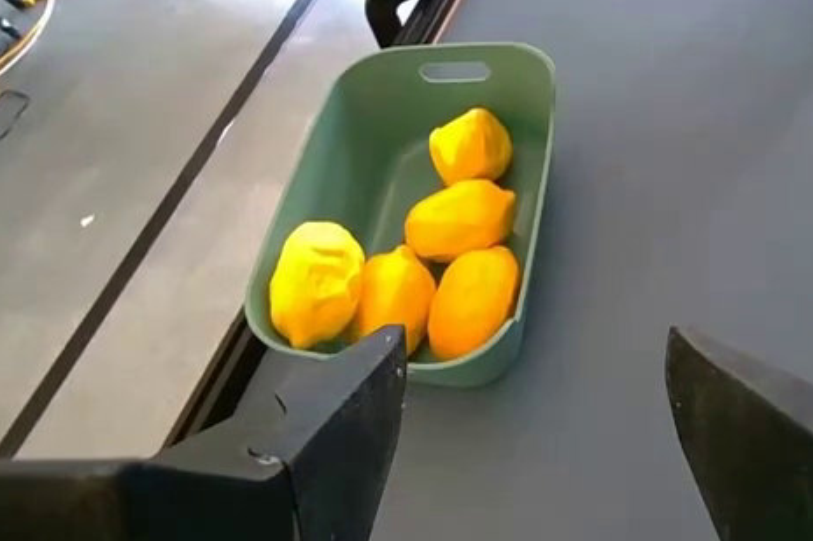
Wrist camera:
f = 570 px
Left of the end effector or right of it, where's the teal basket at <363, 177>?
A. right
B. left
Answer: B
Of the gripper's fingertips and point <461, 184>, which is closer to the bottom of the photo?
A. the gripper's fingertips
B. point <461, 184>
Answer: A
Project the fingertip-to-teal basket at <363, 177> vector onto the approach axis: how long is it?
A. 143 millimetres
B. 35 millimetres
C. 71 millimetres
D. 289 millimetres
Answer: D
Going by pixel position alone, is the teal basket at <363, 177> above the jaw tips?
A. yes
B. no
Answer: A
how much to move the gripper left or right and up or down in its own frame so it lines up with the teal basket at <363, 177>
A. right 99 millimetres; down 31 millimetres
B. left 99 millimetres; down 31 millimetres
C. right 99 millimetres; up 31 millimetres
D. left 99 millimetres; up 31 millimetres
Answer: B
